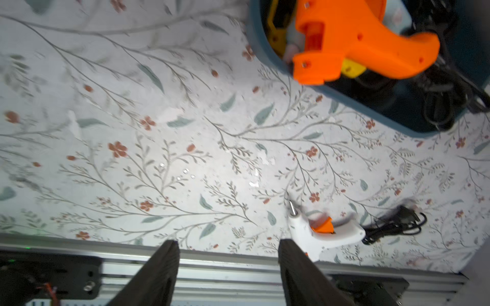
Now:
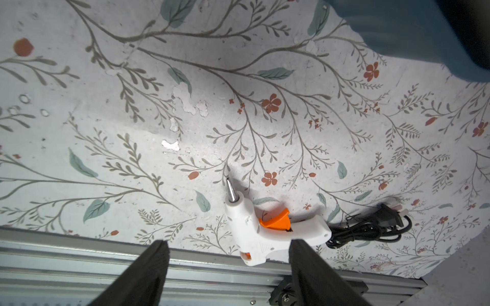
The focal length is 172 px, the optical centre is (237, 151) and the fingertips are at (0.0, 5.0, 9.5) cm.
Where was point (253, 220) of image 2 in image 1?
[308, 227]
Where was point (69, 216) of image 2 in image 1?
[192, 236]
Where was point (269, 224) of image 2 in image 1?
[318, 229]
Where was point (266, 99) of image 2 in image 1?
[308, 150]
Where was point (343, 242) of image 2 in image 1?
[375, 239]
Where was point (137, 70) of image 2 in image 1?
[240, 148]
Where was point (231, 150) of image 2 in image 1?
[289, 182]
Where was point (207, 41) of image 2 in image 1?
[275, 128]
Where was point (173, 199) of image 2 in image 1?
[253, 218]
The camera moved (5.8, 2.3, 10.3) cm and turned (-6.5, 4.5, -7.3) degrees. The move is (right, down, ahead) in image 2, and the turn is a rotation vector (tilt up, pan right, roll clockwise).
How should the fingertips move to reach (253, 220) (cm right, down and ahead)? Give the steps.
Same point in image 1: (308, 227)
Lens distortion: small
With the camera's turn undone = (308, 227) rotated by (6.5, -4.5, 7.3) degrees = (282, 210)
Disparity in x = 282 - 253 = 29 px
Pixels from centre = 282 - 237 = 45 px
Depth = (focal length * move right - pixels from centre * move ahead) / disparity = (172 * 5.8 - 45 * 10.3) / 29 = (997.6 - 463.5) / 29 = 534.1 / 29 = 18.4 cm
Right of the camera: about 1.7 cm
Down from the camera: about 6.9 cm
Offset = (right, down, depth) - fingertips = (1.7, 6.9, 18.4) - (0.0, 5.0, 9.5) = (1.7, 1.9, 8.9) cm
Would the fingertips close on that exact spot? no
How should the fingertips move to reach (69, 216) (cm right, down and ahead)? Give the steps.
Same point in image 1: (192, 236)
Lens distortion: small
With the camera's turn undone = (192, 236) rotated by (6.5, -4.5, 7.3) degrees = (171, 208)
Disparity in x = 171 - 69 = 102 px
Pixels from centre = 171 - 237 = -66 px
Depth = (focal length * move right - pixels from centre * move ahead) / disparity = (172 * 5.8 - (-66) * 10.3) / 102 = (997.6 - (-679.8)) / 102 = 1677.4 / 102 = 16.4 cm
Right of the camera: about -16.1 cm
Down from the camera: about 5.8 cm
Offset = (right, down, depth) - fingertips = (-16.1, 5.8, 16.4) - (0.0, 5.0, 9.5) = (-16.1, 0.8, 6.9) cm
Would the fingertips close on that exact spot? no
